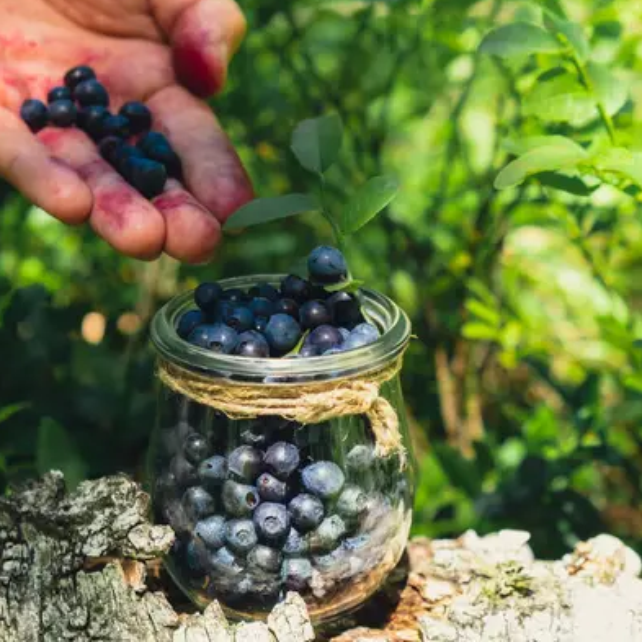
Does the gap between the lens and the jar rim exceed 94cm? nope
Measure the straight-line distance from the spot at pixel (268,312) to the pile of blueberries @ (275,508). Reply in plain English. The distance is about 5.0cm.
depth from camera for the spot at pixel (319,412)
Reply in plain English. It's 40.2cm away.
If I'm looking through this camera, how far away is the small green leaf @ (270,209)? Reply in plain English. The depth is 43.1cm.
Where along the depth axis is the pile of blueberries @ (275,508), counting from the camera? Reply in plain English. The camera is 40.2cm from the pile of blueberries @ (275,508).
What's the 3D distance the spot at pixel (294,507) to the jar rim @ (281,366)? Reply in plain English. The distance is about 3.4cm.
